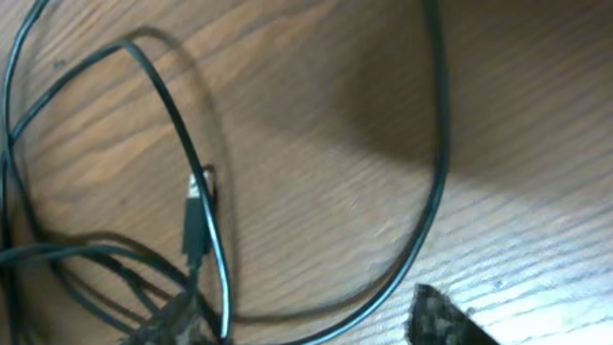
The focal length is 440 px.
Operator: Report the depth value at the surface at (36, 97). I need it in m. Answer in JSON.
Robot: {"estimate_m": 0.264}
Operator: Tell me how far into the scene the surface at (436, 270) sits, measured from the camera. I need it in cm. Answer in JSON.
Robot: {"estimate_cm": 17.3}
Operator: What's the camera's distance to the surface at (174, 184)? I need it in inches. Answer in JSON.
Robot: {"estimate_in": 8.8}
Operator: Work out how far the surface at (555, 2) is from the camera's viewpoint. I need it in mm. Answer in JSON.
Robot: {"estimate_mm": 154}
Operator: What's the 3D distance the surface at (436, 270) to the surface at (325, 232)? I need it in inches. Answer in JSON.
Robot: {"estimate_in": 1.9}
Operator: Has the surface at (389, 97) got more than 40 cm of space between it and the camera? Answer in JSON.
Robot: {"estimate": false}
